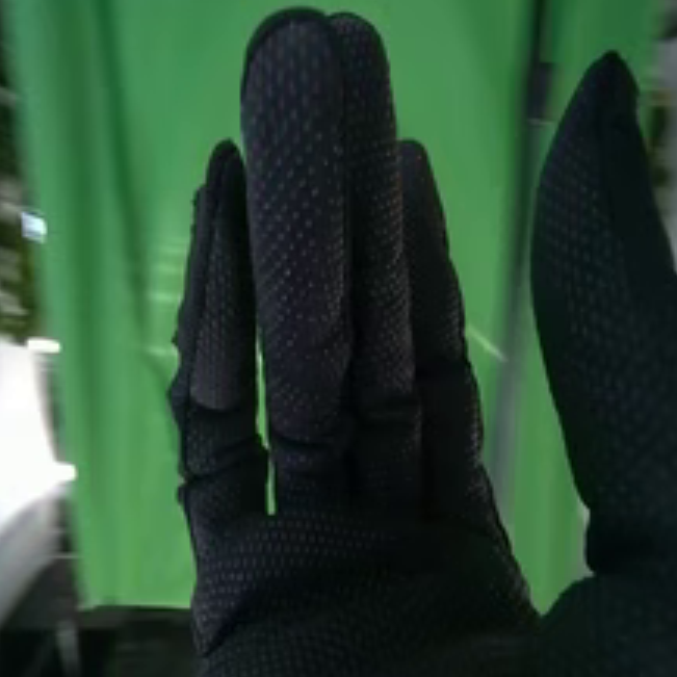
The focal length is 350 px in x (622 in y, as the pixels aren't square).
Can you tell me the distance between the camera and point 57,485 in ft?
11.109

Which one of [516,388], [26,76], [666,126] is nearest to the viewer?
[516,388]

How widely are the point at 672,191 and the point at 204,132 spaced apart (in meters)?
2.833

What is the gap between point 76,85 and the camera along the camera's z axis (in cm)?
105.9

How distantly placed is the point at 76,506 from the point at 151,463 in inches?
10.91

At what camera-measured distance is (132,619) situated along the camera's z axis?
265.5cm

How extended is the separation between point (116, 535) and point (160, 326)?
468 mm

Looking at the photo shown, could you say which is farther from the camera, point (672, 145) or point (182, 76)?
point (672, 145)

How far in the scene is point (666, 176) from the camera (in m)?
2.245

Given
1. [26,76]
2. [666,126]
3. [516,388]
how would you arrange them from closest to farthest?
[516,388]
[26,76]
[666,126]

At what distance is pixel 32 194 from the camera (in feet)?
3.503

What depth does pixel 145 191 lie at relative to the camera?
111.3 centimetres

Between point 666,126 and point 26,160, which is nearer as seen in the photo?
point 26,160

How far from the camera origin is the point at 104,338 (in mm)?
1163

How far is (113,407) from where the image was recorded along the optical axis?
1.195 meters

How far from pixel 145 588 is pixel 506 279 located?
139.6 centimetres

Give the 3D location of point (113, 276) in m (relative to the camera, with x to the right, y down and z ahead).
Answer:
(-0.719, -0.113, 1.131)

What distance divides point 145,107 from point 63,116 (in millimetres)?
232

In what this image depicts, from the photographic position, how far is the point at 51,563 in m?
3.292

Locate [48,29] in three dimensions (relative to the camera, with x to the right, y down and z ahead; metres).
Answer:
(-0.837, -0.502, 1.020)

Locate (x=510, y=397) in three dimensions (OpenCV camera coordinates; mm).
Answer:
(175, 34, 356)

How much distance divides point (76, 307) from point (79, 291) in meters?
0.031

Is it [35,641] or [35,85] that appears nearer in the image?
[35,85]
